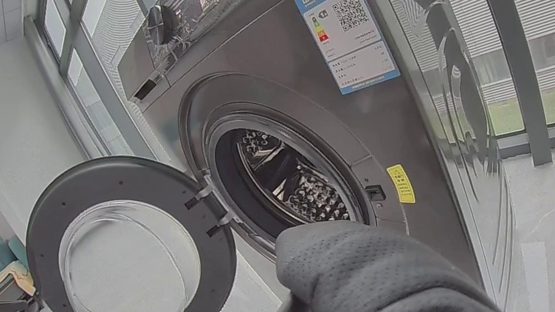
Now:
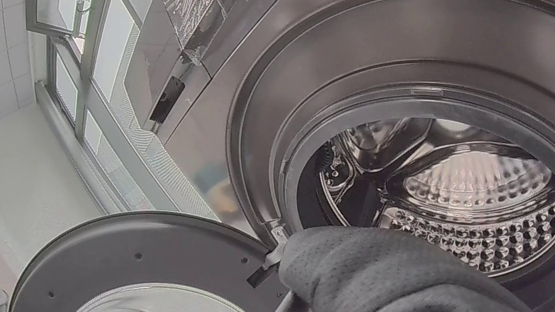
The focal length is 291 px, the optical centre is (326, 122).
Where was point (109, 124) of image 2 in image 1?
[91, 62]
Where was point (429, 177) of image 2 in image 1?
hidden
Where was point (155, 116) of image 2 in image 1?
[138, 95]
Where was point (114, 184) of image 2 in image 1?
[91, 118]
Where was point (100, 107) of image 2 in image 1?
[85, 45]
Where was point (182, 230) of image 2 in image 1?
[149, 170]
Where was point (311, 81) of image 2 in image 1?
[220, 102]
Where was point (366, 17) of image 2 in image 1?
[239, 81]
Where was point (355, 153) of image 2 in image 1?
hidden
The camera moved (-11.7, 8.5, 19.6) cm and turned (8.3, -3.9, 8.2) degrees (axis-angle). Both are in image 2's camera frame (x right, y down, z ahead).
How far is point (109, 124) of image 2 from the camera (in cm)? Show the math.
Match in image 1: (91, 62)
Lens distortion: too large to triangulate
Estimated depth ≈ 223.9 cm
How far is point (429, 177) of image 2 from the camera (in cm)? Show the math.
Match in image 1: hidden, so can't triangulate
Estimated depth ≈ 56.1 cm
